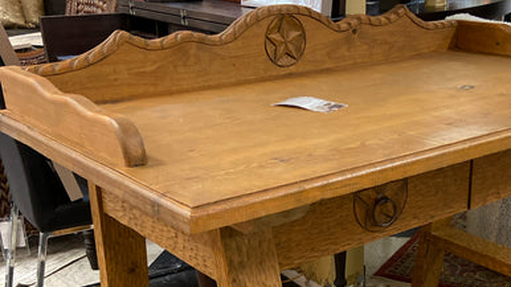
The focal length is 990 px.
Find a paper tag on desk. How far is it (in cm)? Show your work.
Position in the image: (313, 103)
Opposite edges: (274, 103), (344, 107)
Span in pixels = √((344 - 274)² + (107 - 103)²) = 70 px
Physical span ≈ 14.8 cm
Distance from the camera = focal length × physical span / span in pixels = 990 × 14.8 / 70 = 209.3 cm
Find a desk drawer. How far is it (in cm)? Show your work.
Position in the image: (372, 214)
Opposite edges: (277, 246), (469, 181)
Span in pixels = √((469 - 277)² + (246 - 181)²) = 203 px
Physical span ≈ 39.9 cm
Distance from the camera = focal length × physical span / span in pixels = 990 × 39.9 / 203 = 194.6 cm
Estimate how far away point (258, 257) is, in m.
1.81
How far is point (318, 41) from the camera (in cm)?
243.8
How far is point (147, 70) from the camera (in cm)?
219.2
